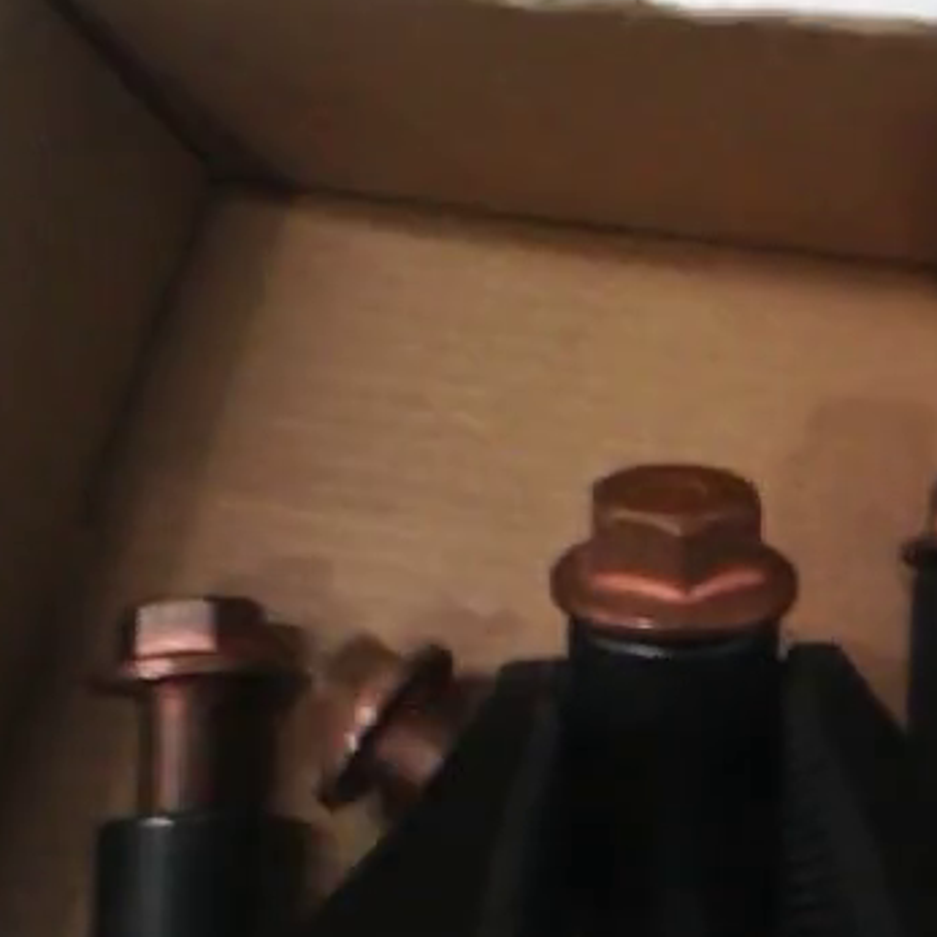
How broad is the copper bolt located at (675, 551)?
About 0.017 metres.

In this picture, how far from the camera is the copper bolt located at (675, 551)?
About 0.096 metres.

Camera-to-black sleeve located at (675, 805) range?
About 0.100 metres.

